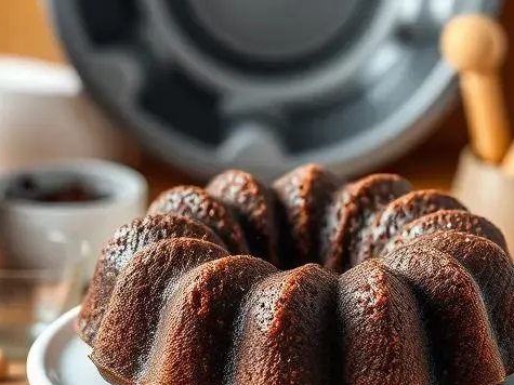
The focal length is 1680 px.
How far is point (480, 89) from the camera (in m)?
1.518
